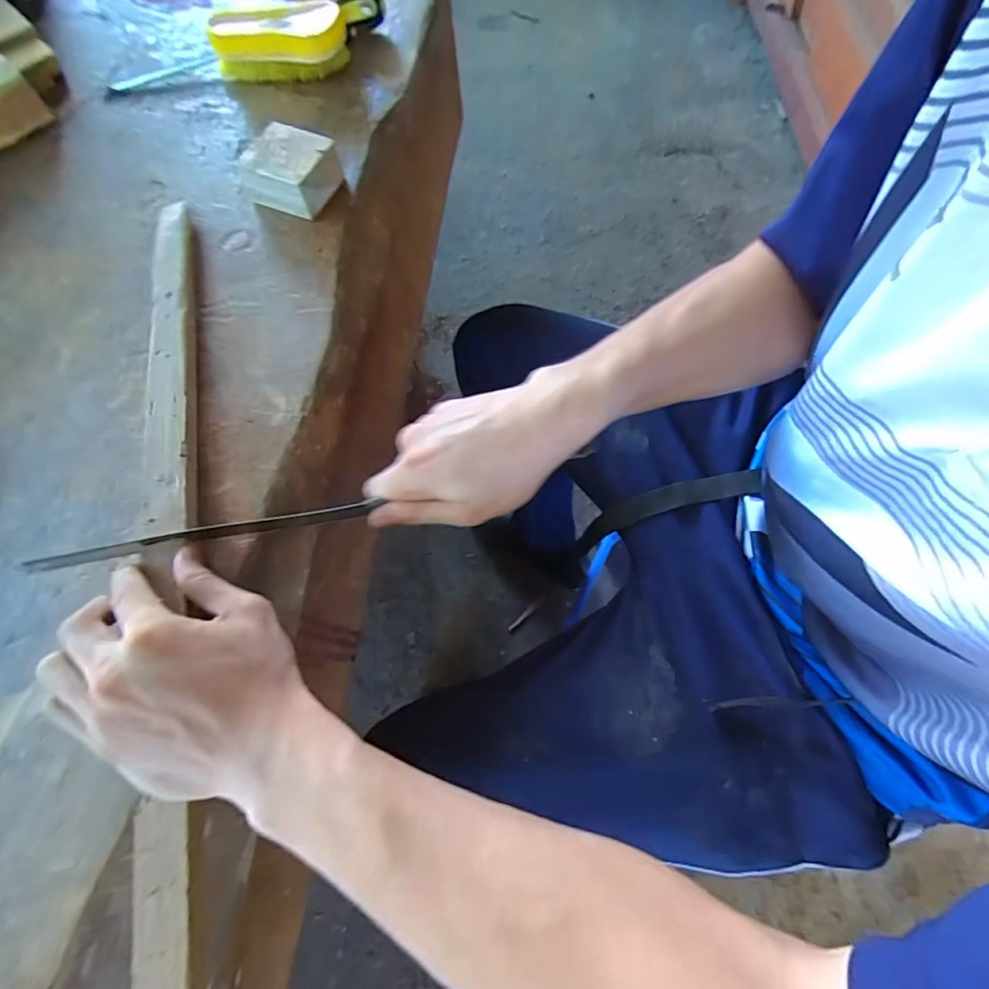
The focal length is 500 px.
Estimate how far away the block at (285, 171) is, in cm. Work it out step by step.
Edges: (241, 154), (340, 187)
True size ≈ 8.8 cm
Size in pixels = √((340 - 241)² + (187 - 154)²) = 104 px
Depth = focal length × true size / size in pixels = 500 × 8.8 / 104 = 42.3 cm
